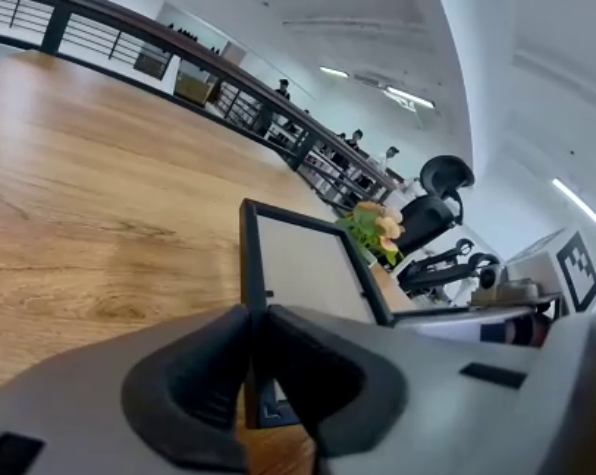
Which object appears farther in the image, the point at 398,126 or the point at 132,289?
the point at 398,126

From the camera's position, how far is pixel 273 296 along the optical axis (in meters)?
0.134

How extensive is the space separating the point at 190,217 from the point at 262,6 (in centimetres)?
646.5

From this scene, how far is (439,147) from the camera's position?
174.44 inches

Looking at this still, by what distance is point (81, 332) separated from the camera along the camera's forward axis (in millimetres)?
97

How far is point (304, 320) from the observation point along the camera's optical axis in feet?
0.327

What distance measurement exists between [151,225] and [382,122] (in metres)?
5.914

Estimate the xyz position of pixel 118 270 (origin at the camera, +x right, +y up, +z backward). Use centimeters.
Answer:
(-14.1, -3.2, -14.2)

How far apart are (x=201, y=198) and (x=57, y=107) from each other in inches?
11.70

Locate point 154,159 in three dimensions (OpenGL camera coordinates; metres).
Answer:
(-0.222, 0.120, -0.284)

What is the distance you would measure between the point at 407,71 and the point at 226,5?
14.371 ft

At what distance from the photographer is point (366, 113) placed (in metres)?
5.057

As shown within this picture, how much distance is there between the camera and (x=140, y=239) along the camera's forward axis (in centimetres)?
17.7

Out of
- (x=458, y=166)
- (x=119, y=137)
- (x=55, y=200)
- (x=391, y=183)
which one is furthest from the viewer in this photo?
(x=391, y=183)

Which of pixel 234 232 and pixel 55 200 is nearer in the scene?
pixel 55 200

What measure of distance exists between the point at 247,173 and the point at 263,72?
6093 millimetres

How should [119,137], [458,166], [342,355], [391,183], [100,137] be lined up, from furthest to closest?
[391,183] → [458,166] → [119,137] → [100,137] → [342,355]

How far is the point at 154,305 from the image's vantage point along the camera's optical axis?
0.149 m

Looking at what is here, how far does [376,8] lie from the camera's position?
2449 millimetres

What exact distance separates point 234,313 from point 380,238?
265mm

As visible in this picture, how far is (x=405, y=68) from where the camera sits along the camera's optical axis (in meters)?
3.652

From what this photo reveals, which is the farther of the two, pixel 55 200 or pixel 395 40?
pixel 395 40

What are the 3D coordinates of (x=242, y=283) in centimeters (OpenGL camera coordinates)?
(-3.1, -2.8, -12.7)
